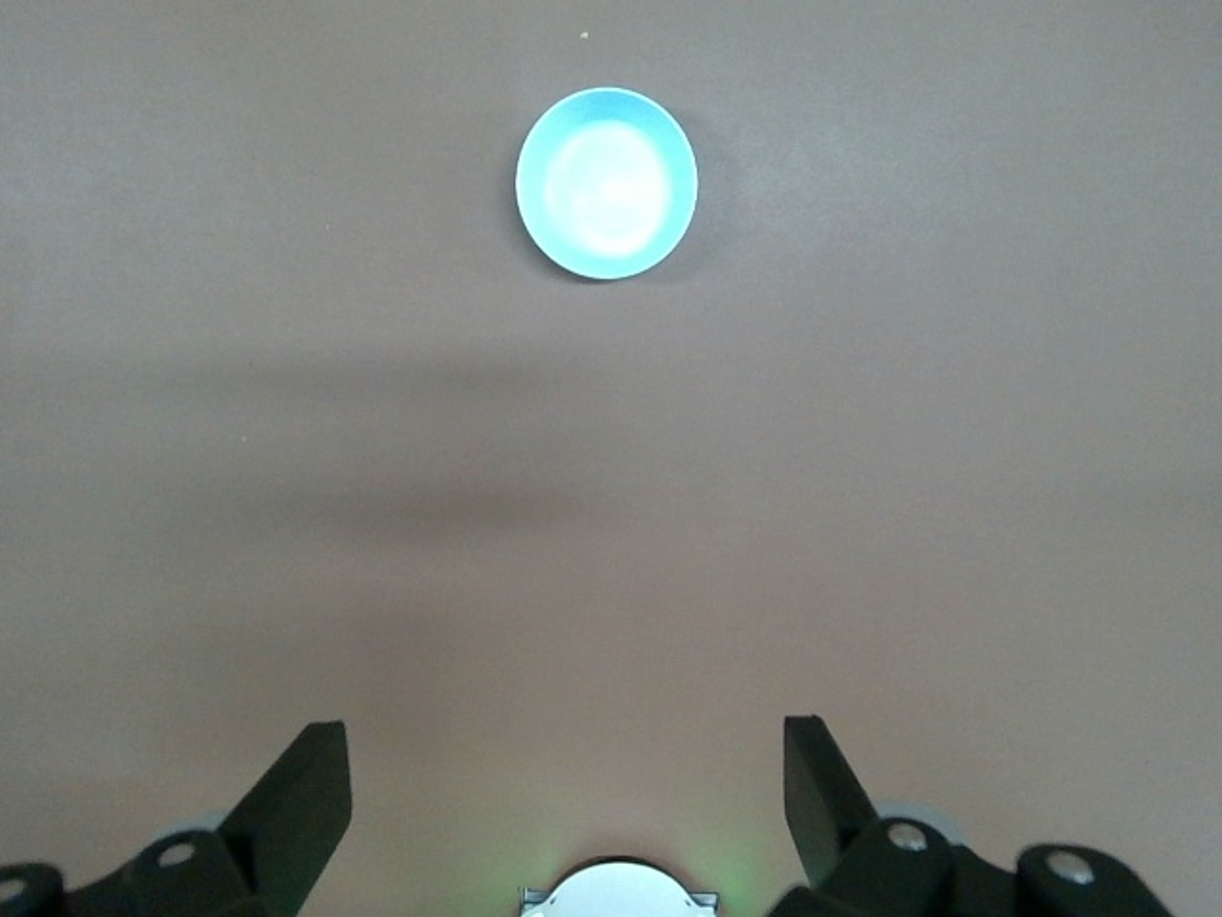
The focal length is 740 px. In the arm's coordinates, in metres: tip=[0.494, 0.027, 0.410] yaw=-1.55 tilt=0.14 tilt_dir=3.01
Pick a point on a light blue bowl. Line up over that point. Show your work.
Light blue bowl: at (604, 163)
Going straight down, the gripper lands at: (607, 401)
Error right in the picture ≈ 0.000 m
Error up in the picture ≈ 0.171 m
Picture right, in the arm's axes = (cos(yaw), sin(yaw)) = (cos(-1.55), sin(-1.55)) = (0.021, -1.000)
Picture up, in the arm's axes = (-sin(yaw), cos(yaw)) = (1.000, 0.021)
Move = error right × picture right + error up × picture up = 0.000 × (0.021, -1.000) + 0.171 × (1.000, 0.021) = (0.171, 0.004) m
New position = tip + move = (0.494, 0.027) + (0.171, 0.004) = (0.665, 0.031) m
Distance to move = √(0.171² + 0.004²) = 0.171 m
Lined up before moving (within 0.02 m)? 0.171 ≥ 0.02, so no
